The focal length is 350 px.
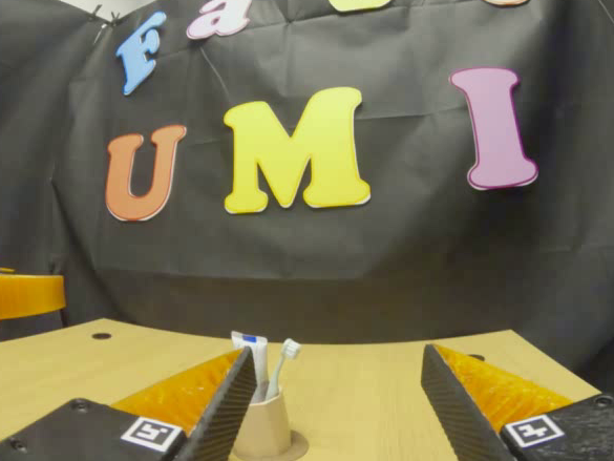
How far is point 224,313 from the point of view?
0.785 meters

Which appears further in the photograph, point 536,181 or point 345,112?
point 345,112

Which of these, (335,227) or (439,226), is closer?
(439,226)

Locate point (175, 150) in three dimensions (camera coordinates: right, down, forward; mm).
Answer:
(-386, -252, 898)

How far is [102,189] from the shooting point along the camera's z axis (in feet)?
3.164

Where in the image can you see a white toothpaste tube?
[260, 354]

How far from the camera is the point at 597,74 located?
460mm

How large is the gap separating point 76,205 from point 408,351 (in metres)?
1.129

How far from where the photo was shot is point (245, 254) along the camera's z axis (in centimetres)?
78.2

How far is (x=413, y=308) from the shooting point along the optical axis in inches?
26.80

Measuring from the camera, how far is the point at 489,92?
582 millimetres

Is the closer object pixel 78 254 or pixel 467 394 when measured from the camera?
pixel 467 394

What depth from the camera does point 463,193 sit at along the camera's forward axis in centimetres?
62.1

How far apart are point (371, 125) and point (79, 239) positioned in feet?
3.267

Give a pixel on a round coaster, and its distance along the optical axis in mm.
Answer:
[294,454], 333 mm

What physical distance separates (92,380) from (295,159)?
0.725 m

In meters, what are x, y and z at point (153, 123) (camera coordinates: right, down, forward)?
(-0.504, -0.374, 0.952)

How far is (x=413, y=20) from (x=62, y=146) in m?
1.340

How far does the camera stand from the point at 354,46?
0.759 meters
